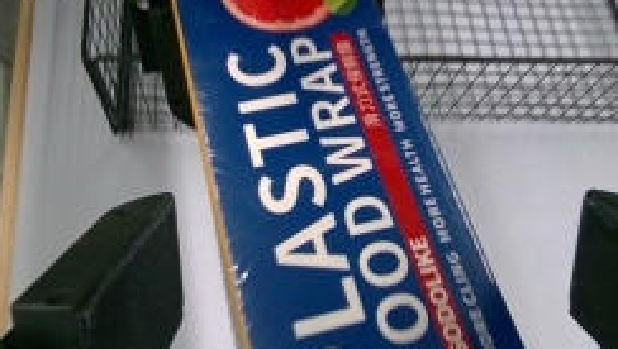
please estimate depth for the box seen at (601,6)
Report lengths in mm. 423 millimetres
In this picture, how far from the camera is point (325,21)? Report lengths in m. 0.139 metres
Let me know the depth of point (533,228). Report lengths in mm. 339 millimetres
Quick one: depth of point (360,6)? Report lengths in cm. 14.1 centimetres
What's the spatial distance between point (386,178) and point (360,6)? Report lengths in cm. 5.0 centimetres
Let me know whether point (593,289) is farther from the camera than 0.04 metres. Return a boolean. True
